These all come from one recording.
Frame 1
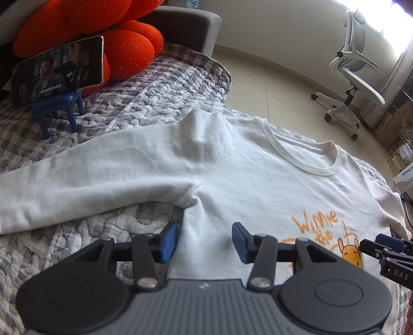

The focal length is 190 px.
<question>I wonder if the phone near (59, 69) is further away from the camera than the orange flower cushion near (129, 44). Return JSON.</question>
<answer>{"result": false}</answer>
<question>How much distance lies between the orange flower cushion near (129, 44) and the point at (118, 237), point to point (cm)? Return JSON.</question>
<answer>{"result_cm": 33}</answer>
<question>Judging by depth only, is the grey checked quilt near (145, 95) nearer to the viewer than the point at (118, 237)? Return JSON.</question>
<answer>{"result": false}</answer>
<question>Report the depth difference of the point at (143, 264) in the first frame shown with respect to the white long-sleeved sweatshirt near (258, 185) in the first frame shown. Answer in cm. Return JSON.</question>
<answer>{"result_cm": -14}</answer>
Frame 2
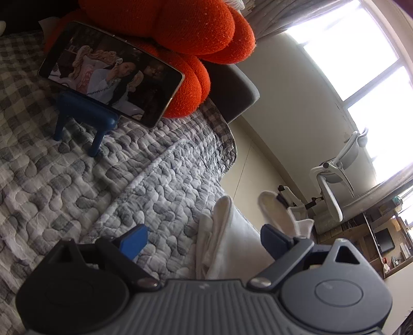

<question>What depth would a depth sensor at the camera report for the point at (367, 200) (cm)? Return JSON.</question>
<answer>{"result_cm": 165}</answer>
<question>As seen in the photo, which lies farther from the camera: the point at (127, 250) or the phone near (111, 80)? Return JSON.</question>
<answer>{"result": "phone near (111, 80)"}</answer>
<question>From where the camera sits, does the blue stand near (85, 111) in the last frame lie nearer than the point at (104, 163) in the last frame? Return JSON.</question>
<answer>{"result": true}</answer>
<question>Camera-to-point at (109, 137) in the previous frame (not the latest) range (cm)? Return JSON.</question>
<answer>{"result_cm": 21}</answer>
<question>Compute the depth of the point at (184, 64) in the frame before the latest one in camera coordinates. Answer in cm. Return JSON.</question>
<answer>{"result_cm": 43}</answer>
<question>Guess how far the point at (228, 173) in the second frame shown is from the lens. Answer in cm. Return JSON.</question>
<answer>{"result_cm": 129}</answer>
